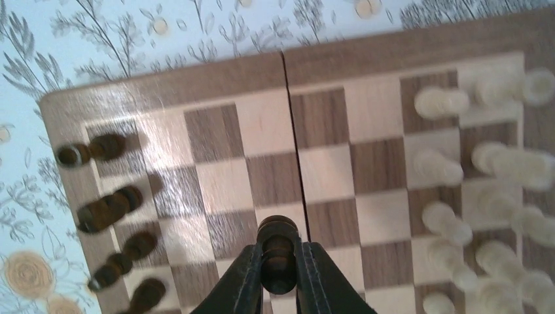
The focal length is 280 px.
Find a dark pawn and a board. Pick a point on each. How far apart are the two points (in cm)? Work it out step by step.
Dark pawn: pixel (103, 212), depth ≈ 13.7 cm
Board: pixel (257, 145), depth ≈ 15.7 cm
Difference across the image ≈ 8.2 cm
Depth difference = 15.7 - 13.7 = 2.0 cm
Total distance = √(difference across the image² + depth difference²) = √(8.2² + 2.0²) = 8.4 cm
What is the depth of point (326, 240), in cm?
16.5
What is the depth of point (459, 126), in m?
0.15
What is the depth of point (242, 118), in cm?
15.4
